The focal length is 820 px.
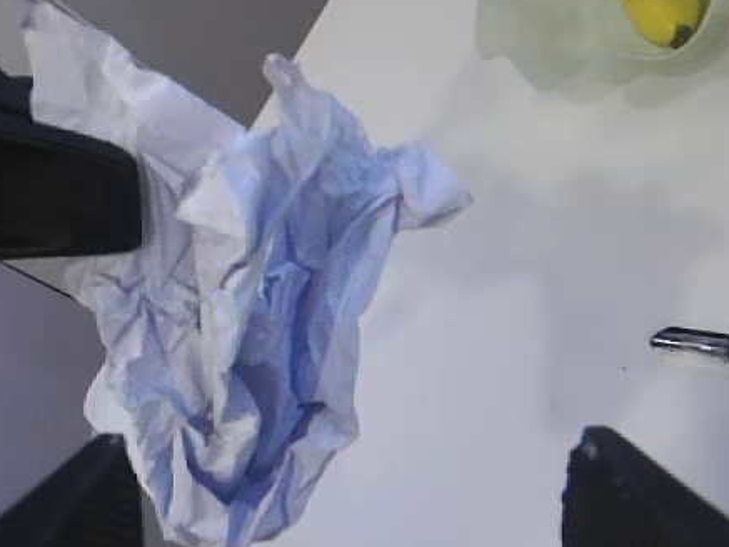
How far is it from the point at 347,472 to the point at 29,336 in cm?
102.8

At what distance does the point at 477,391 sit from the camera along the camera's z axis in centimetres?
47.8

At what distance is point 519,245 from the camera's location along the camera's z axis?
51.2 cm

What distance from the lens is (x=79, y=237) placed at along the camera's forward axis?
188 mm

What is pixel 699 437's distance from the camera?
14.78 inches

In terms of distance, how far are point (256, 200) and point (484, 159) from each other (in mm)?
423

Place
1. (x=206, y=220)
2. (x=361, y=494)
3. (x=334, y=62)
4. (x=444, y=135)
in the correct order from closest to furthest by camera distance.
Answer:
(x=206, y=220), (x=361, y=494), (x=444, y=135), (x=334, y=62)

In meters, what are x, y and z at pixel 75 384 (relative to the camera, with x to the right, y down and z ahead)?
(-0.511, 0.197, 1.444)

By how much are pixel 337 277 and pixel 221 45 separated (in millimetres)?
1384

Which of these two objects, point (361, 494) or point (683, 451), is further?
point (361, 494)

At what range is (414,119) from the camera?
66.1 cm

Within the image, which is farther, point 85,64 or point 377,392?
point 377,392

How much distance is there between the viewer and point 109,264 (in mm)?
197

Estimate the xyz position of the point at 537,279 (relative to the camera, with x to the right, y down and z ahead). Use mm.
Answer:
(103, 4, 488)

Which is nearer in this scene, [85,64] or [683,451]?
[85,64]

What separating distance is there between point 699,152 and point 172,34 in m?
1.16

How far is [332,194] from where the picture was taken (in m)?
0.19

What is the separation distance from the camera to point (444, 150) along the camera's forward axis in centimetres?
61.3

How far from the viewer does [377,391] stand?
1.756 ft

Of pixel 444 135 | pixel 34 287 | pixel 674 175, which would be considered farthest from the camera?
pixel 34 287

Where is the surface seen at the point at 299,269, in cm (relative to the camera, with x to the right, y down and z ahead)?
(-1.6, -0.1, 19.5)

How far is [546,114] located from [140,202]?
0.42 meters

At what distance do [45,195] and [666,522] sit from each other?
0.494 ft
